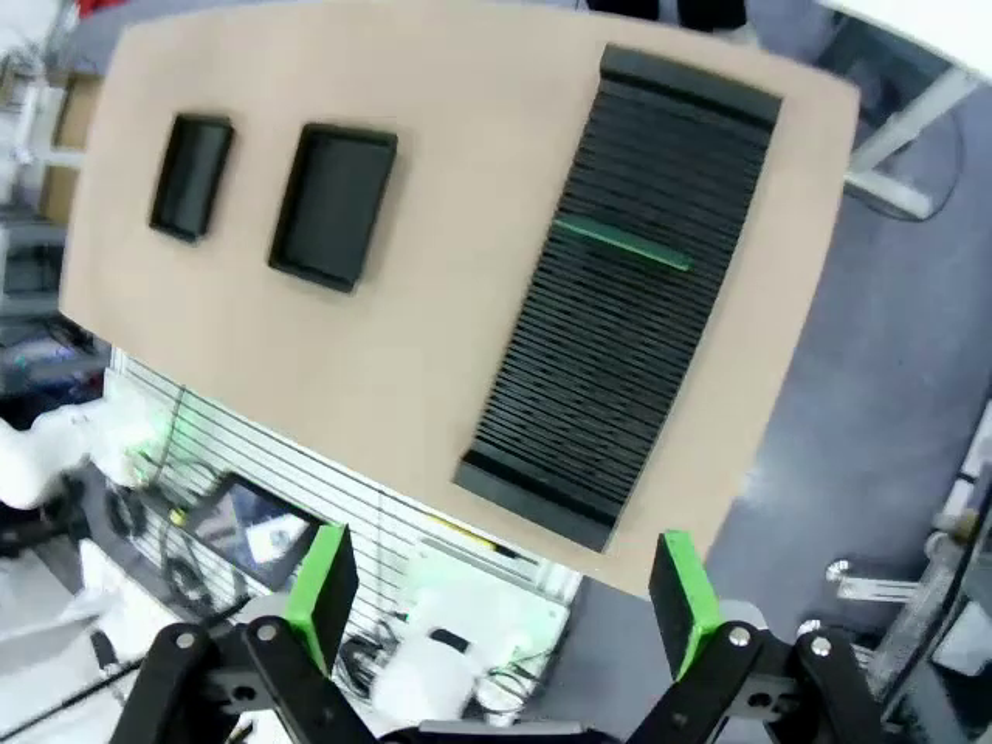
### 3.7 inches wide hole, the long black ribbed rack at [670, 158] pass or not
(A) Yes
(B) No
B

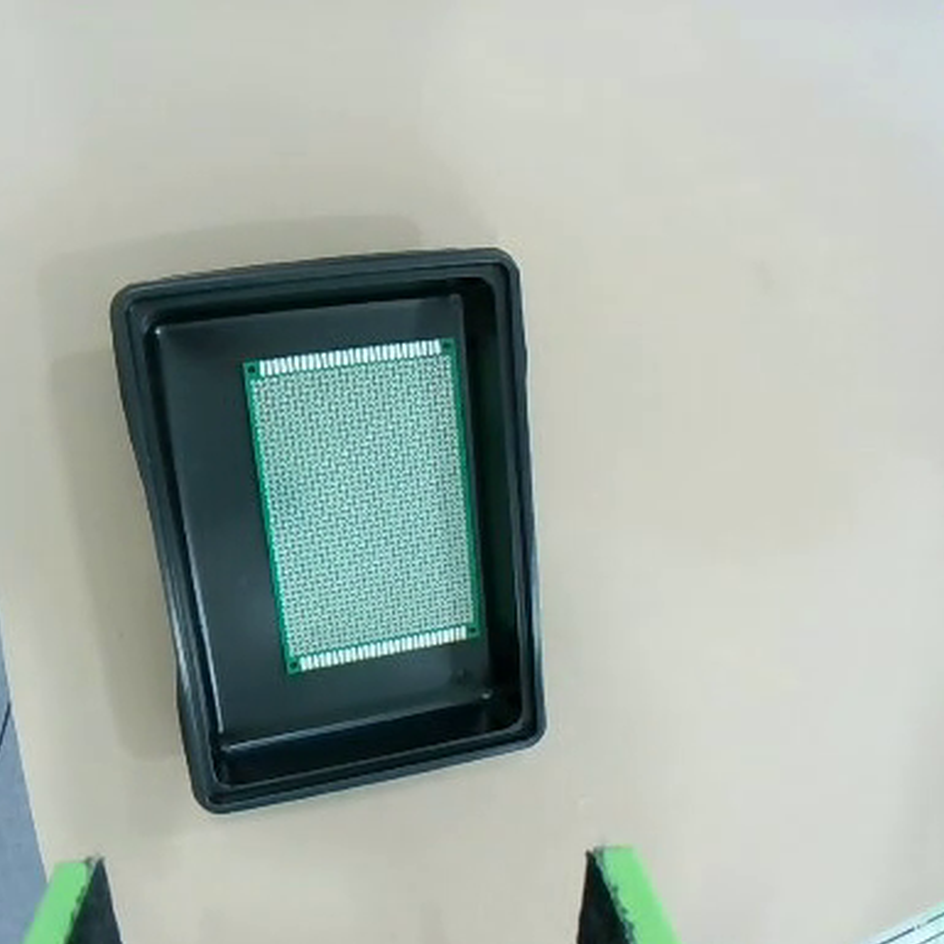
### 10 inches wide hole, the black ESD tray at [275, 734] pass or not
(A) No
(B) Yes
B

